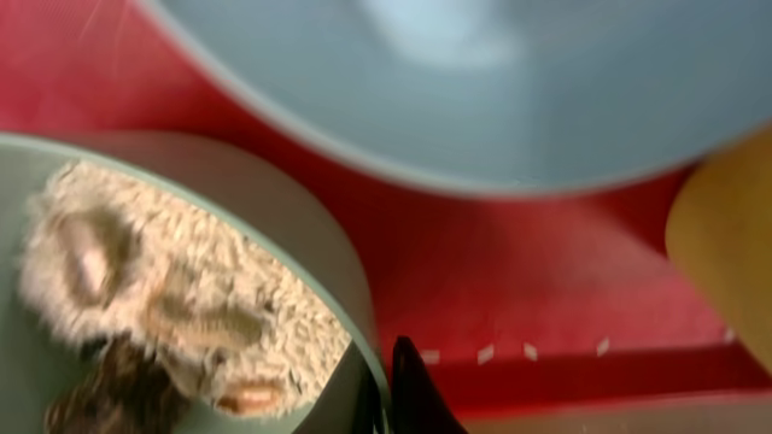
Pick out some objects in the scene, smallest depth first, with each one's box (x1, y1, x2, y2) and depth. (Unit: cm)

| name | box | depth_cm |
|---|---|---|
| rice | [19, 162, 350, 416] | 10.3 |
| brown meat piece | [45, 336, 191, 434] | 10.5 |

